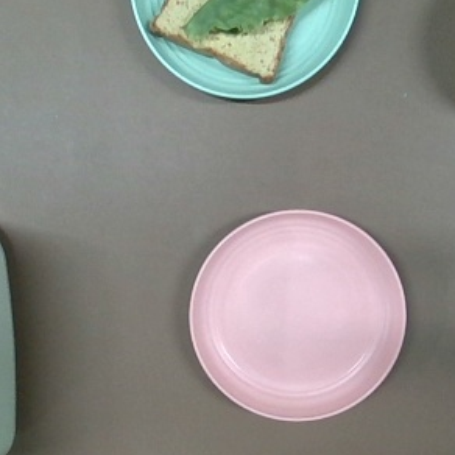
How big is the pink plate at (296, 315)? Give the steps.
Real size ≈ 20.1 cm
Opposite edges: (190, 315), (405, 315)
Size in pixels = 405 − 190 = 215 px
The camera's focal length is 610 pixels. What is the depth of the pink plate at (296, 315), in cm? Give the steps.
Depth = focal length × real size ÷ size in pixels = 610 × 20.1 ÷ 215 = 57.0 cm
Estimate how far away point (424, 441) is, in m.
0.593
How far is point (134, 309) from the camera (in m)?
0.585
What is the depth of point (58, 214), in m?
0.573
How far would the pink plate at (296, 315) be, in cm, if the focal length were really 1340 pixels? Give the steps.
Depth = focal length × real size ÷ size in pixels = 1340 × 20.1 ÷ 215 = 125.3 cm
